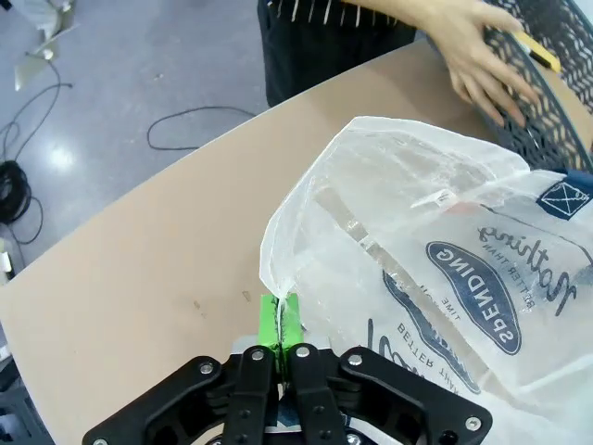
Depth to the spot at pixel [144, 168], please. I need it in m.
1.387 meters
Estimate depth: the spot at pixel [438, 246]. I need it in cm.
24.4 centimeters
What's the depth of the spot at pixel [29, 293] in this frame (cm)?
36.7 centimeters
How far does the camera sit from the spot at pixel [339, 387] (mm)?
97 millimeters
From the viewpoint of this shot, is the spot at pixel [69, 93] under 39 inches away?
no
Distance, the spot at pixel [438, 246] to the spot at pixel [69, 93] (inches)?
80.7 inches
